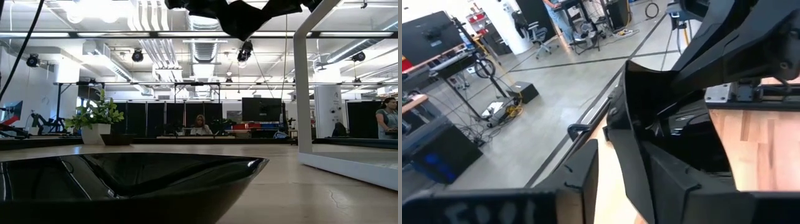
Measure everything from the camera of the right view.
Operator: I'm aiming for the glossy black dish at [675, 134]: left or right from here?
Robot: Right.
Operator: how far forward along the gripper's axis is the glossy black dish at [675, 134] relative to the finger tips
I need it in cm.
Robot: About 3.4 cm along the axis.
